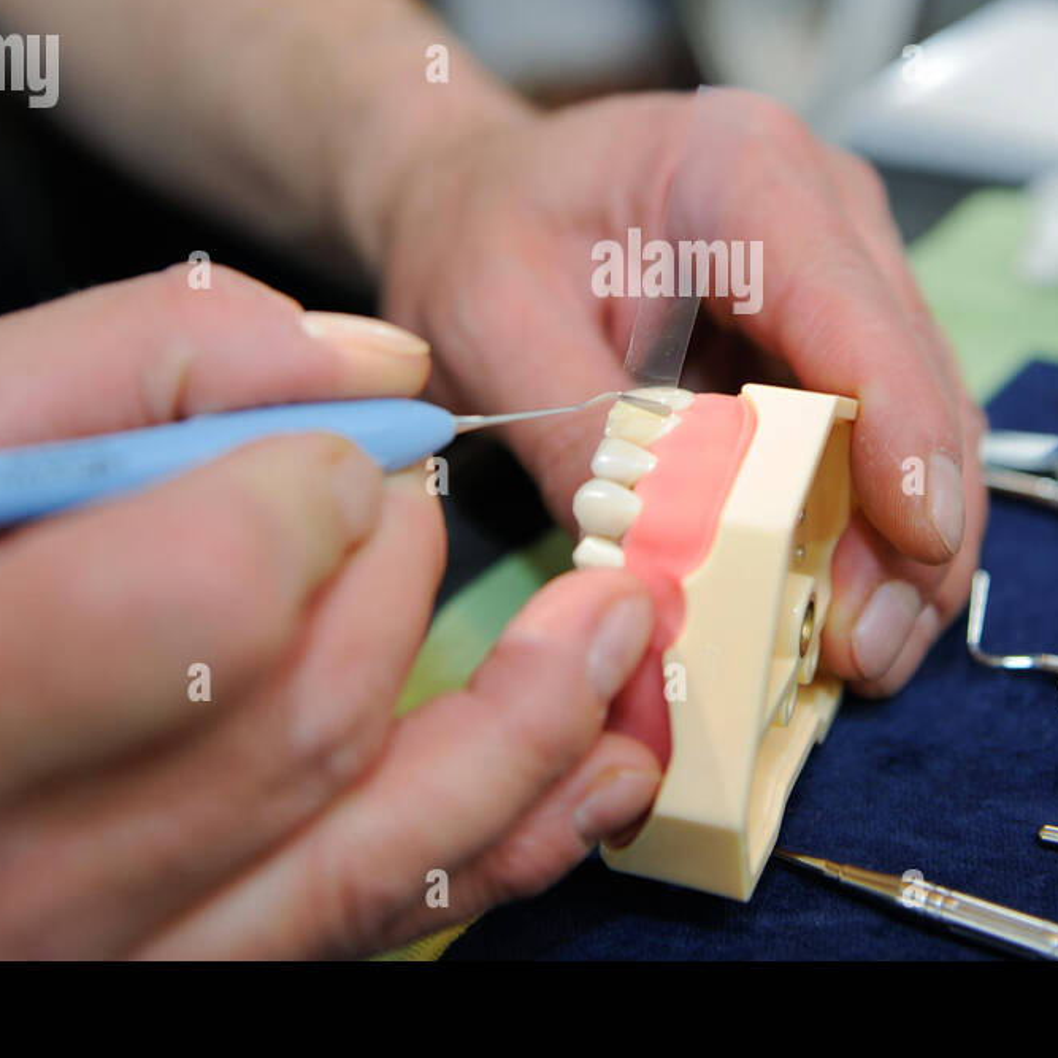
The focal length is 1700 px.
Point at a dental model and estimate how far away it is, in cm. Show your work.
Position in the image: (724, 609)
Opposite edges: (716, 890), (727, 395)
Span in pixels = √((727 - 716)² + (890 - 395)²) = 495 px
True span ≈ 5.6 cm
Depth = focal length × true span / span in pixels = 1700 × 5.6 / 495 = 19.2 cm
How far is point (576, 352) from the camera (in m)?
0.230
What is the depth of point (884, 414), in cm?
20.7
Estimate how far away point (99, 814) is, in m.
0.150
